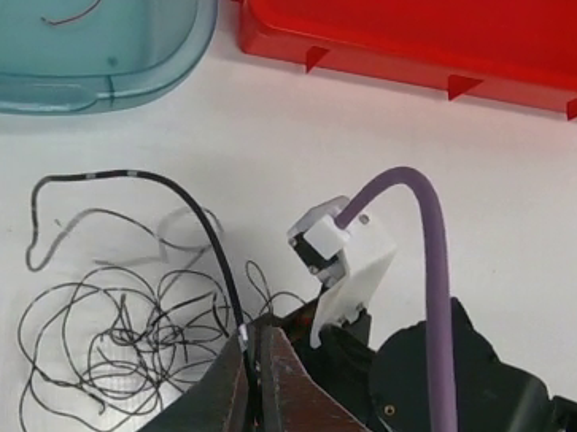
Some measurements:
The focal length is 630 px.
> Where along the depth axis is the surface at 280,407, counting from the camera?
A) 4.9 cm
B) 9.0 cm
B)
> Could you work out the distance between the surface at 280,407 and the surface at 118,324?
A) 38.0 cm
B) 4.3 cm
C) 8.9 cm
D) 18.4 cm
A)
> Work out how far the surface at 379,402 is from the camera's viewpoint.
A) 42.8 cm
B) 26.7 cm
B)
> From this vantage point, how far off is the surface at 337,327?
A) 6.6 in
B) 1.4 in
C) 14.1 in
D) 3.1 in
C)
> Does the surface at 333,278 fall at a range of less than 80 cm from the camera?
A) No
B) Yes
B)
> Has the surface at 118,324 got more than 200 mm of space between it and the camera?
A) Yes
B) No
A)
